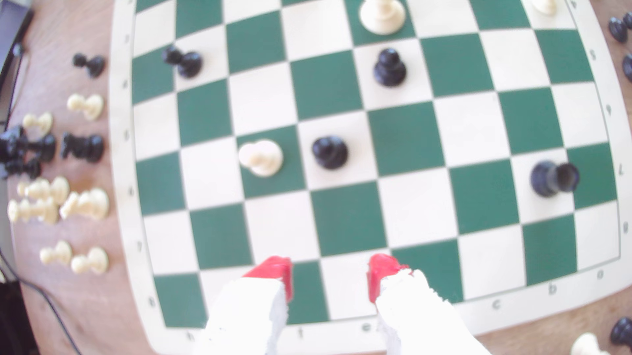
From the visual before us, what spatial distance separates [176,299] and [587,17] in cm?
31.8

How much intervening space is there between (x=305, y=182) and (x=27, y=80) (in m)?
0.28

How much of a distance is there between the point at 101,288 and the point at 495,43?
0.977 feet

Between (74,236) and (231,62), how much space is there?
170 mm

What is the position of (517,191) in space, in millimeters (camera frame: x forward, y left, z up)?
(197, -99, -3)

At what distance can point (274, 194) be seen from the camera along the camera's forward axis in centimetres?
21.4

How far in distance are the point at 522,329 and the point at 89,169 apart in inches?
11.64

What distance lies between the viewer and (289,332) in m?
0.22

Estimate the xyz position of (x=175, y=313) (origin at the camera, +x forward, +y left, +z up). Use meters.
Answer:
(0.225, 0.097, -0.080)

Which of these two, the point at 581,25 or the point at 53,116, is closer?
the point at 581,25

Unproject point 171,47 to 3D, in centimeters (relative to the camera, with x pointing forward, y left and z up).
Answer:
(19.3, 8.7, 7.5)

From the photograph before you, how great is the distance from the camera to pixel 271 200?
0.703 ft

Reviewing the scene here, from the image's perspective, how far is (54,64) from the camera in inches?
9.32

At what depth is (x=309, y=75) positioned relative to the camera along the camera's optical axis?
21.0 centimetres

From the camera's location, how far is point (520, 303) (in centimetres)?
19.8

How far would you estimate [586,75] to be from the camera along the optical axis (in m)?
0.19

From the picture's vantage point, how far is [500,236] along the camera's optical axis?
0.653 ft

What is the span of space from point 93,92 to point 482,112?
0.25 meters

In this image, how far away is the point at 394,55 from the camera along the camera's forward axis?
0.18 m
